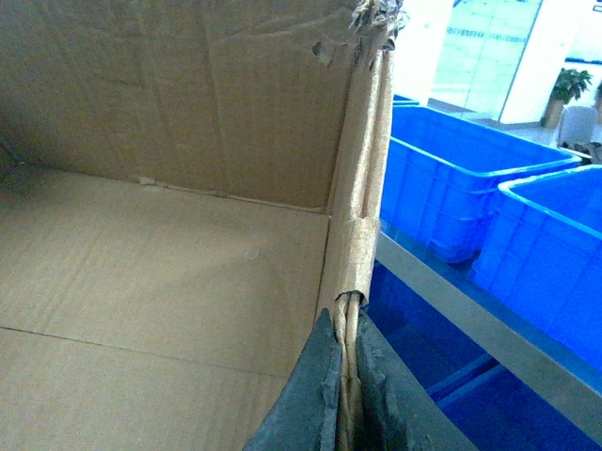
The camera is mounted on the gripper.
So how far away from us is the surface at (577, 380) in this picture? That's 46.0 cm.
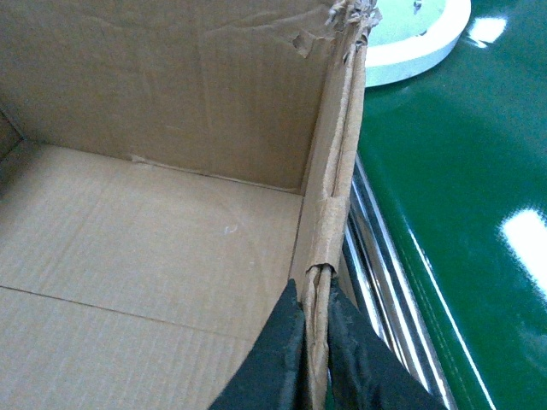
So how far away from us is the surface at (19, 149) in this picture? That's 34.0 cm.
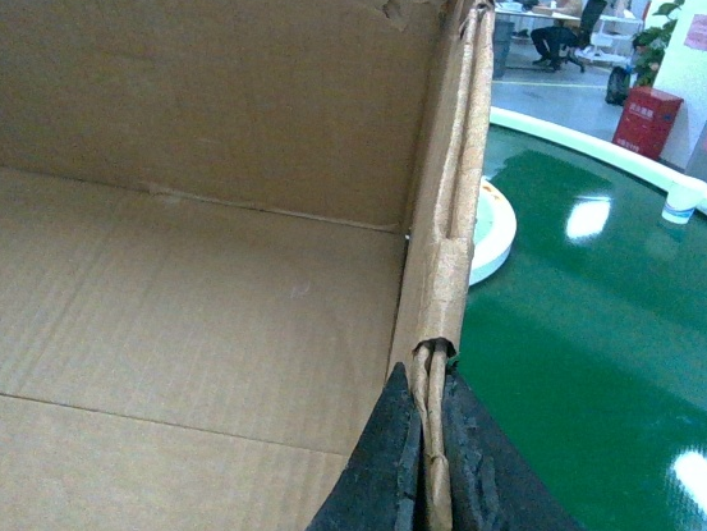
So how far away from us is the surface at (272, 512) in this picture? That's 24.0 cm.
